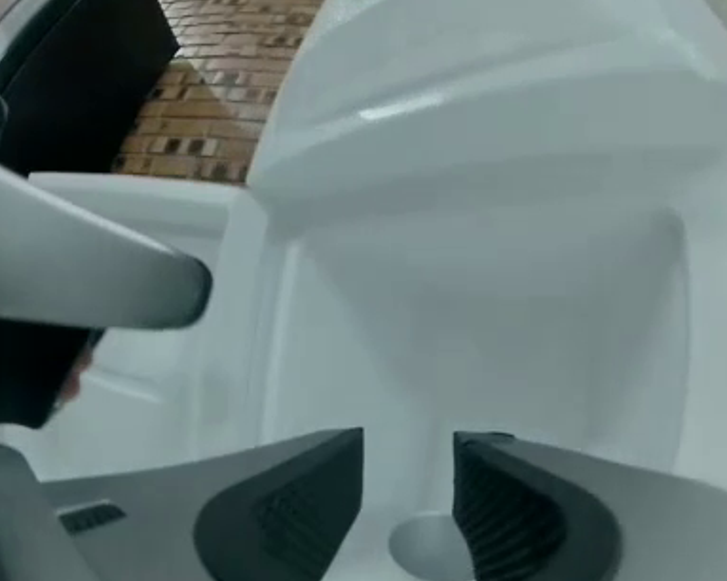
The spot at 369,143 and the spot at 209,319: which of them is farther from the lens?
The spot at 209,319

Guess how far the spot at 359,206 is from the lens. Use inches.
Approx. 7.4 in

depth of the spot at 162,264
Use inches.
Approx. 3.0 in

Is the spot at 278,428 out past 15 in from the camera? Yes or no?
No

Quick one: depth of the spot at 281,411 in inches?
Approx. 8.3 in

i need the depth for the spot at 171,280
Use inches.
Approx. 3.1 in

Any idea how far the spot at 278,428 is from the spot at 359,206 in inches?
Approx. 6.9 in

